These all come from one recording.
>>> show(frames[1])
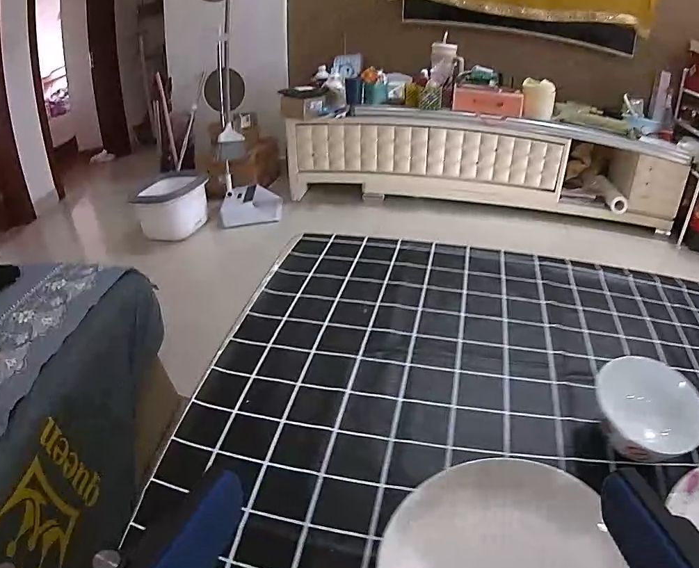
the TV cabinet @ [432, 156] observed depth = 164 centimeters
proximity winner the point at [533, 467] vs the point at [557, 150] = The point at [533, 467]
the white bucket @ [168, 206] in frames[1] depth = 152 centimeters
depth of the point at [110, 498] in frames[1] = 52 centimeters
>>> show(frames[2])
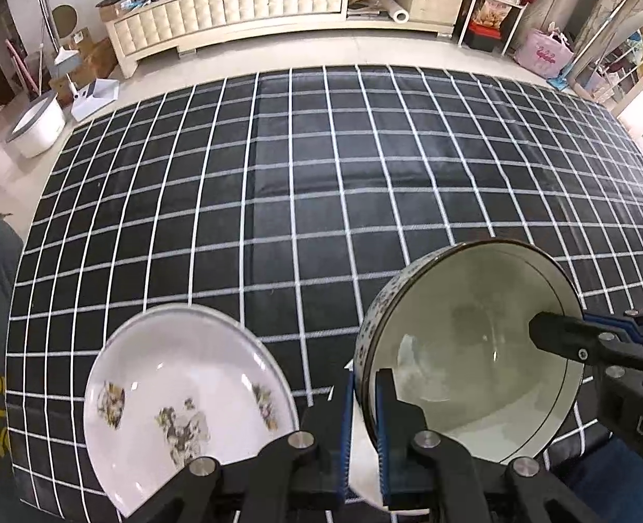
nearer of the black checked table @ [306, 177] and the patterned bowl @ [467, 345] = The patterned bowl
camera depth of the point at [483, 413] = 13 centimeters
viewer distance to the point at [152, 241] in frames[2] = 30 centimeters
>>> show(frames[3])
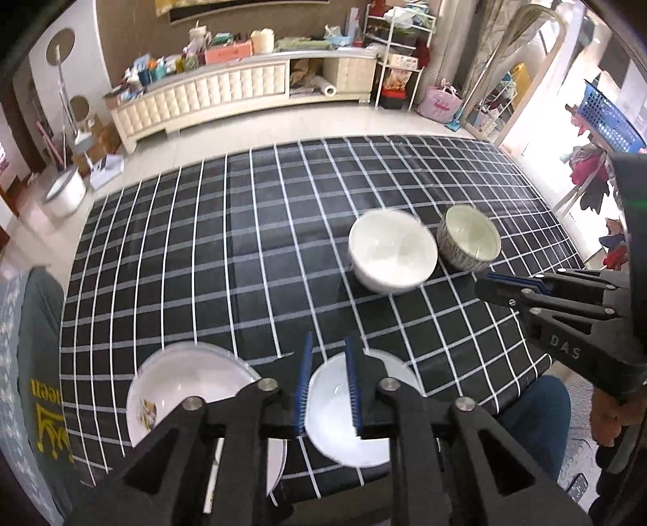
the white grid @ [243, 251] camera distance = 33 centimeters
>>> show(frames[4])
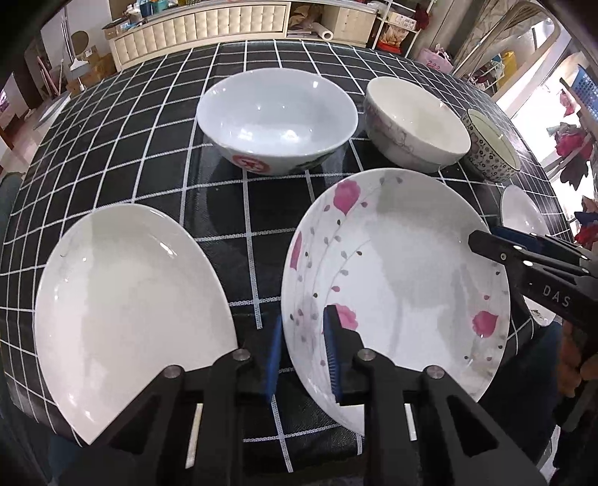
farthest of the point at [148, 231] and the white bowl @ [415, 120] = The white bowl @ [415, 120]
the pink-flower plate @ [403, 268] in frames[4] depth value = 16 centimeters
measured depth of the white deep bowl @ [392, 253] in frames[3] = 34 centimeters
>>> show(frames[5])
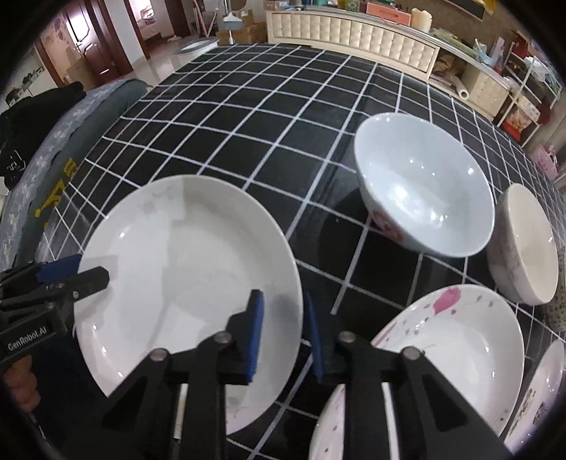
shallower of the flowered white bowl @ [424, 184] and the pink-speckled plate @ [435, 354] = The pink-speckled plate
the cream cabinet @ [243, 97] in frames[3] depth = 118 centimeters
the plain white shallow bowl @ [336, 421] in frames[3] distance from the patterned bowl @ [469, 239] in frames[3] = 34 centimeters
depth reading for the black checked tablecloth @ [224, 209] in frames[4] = 16 centimeters
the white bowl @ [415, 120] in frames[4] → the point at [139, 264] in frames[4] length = 29 centimeters
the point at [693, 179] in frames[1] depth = 137 centimeters
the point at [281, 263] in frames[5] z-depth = 12 centimeters
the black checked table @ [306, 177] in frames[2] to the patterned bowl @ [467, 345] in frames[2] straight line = 25 centimeters
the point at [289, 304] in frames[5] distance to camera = 11 centimeters
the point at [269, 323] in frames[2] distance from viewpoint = 26 centimeters
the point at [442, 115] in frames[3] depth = 144 centimeters
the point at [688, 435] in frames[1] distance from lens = 26 centimeters
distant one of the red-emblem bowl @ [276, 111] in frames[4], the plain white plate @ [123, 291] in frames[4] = The red-emblem bowl
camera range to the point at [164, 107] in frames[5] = 24 centimeters
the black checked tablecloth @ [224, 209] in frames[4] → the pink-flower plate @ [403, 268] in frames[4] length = 14 centimeters
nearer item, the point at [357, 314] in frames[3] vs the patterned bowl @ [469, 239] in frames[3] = The point at [357, 314] in frames[3]
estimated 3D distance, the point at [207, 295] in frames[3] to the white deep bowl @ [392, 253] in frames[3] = 26 centimeters
